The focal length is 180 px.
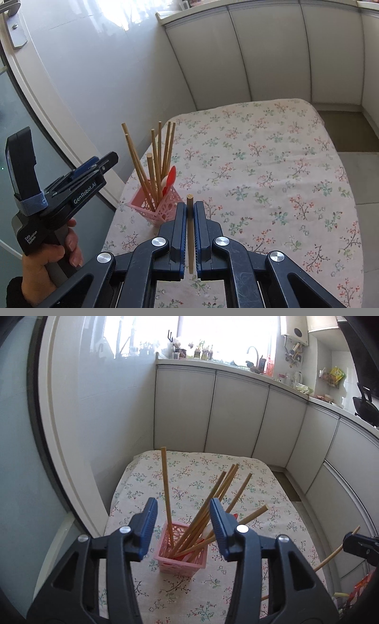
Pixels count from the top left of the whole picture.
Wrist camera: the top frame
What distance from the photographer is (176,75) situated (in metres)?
0.982

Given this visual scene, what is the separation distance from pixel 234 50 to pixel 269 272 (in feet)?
3.402

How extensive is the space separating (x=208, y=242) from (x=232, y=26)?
1016 millimetres

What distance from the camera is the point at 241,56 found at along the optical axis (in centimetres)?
83.9

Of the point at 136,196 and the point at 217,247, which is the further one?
the point at 136,196

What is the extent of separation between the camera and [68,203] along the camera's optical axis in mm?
135

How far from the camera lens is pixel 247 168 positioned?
43.0 centimetres

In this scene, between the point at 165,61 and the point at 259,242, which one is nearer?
the point at 259,242

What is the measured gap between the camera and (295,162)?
383mm

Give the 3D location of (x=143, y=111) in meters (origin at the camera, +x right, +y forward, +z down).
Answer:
(-0.208, 0.746, -0.215)

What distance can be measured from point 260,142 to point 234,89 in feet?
2.180

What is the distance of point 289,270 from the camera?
0.045 meters

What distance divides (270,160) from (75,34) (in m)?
0.737

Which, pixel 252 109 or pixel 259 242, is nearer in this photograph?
pixel 259 242

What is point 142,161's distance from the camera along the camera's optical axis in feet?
1.855

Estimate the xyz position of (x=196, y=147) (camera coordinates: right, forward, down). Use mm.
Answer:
(18, 553, -37)

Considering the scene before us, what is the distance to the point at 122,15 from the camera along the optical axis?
1.815ft
